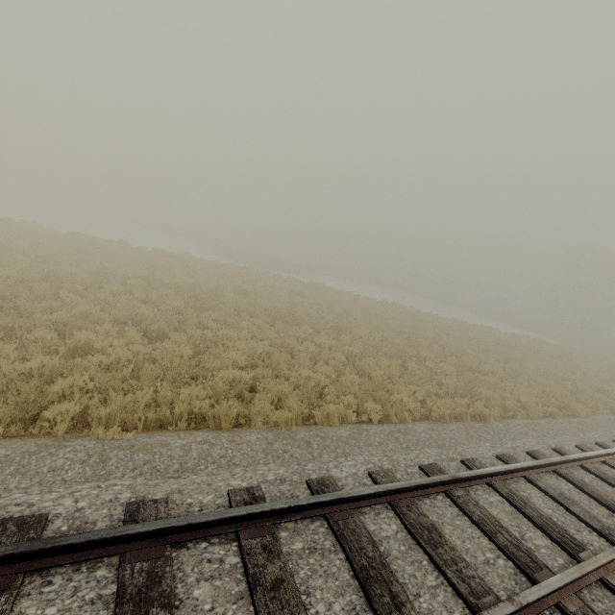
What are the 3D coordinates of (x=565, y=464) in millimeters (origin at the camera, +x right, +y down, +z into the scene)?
(5408, 3293, 6445)

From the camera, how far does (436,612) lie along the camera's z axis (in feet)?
9.94

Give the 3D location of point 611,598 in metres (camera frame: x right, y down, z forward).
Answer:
(3.66, 3.50, 3.70)

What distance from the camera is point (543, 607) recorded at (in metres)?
3.27

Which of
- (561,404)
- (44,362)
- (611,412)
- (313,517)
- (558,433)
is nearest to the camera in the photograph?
(313,517)

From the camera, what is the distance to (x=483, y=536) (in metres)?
4.12

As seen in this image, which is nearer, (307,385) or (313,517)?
(313,517)

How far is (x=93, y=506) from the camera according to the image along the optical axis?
126 inches

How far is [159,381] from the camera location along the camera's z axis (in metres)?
6.22

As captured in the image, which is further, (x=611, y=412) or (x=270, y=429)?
(x=611, y=412)

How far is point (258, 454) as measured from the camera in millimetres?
4793

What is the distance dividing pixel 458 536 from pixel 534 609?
905mm

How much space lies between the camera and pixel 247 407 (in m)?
6.32

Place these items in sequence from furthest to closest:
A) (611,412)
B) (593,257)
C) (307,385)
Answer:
(593,257)
(611,412)
(307,385)

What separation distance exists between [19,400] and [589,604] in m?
8.10

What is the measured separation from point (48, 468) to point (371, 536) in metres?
3.91

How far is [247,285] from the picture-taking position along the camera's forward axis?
61.2ft

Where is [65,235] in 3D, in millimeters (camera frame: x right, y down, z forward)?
(-15866, -4700, 20188)

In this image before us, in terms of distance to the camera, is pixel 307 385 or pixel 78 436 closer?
pixel 78 436

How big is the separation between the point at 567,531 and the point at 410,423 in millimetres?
3191
